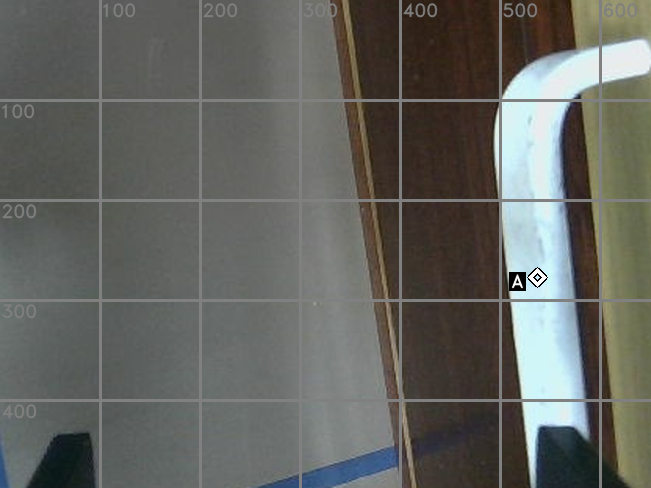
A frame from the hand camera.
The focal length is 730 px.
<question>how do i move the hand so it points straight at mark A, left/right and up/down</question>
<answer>right: 4.7 cm; up: 3.9 cm</answer>
